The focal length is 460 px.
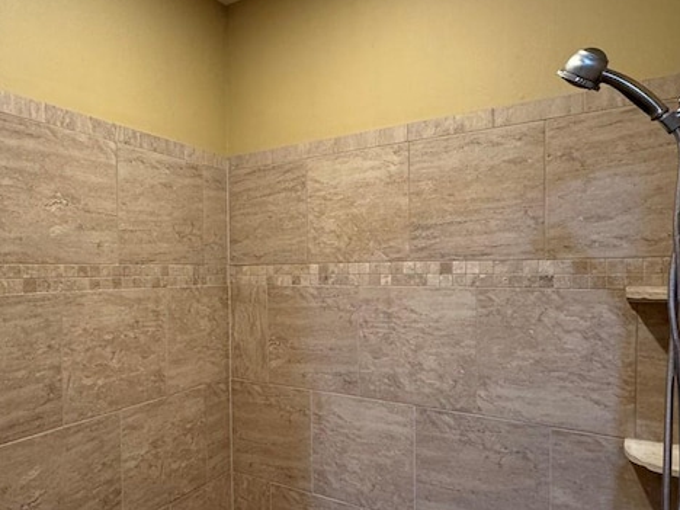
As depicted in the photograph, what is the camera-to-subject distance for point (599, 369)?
4.21 feet

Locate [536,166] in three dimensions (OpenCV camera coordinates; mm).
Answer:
(540, -243, 1366)

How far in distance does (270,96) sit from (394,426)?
1.28m

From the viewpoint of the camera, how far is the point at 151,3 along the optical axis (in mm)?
1556

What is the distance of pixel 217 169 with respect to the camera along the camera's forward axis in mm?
1800

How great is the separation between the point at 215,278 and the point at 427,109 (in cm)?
97

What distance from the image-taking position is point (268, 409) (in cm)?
172

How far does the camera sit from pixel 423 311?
1.48 m

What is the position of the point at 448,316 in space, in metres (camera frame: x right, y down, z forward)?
(0.33, 0.19, 1.45)

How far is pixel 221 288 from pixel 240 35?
1015 millimetres

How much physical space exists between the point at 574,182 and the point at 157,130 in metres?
1.29

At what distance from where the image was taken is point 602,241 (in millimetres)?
1290

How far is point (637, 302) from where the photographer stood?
125 centimetres

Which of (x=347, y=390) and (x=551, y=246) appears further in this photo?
(x=347, y=390)

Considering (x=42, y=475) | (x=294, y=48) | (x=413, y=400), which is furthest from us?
(x=294, y=48)

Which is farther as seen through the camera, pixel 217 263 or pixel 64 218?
pixel 217 263

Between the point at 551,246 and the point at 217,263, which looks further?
the point at 217,263

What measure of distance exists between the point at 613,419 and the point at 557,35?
104 cm

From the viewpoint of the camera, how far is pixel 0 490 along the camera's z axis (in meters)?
1.04

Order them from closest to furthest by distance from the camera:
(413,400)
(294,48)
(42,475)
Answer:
(42,475) → (413,400) → (294,48)

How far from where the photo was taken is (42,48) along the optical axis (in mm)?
1214

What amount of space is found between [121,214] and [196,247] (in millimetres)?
338

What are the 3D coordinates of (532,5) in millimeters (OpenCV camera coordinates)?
(531, -697, 1401)
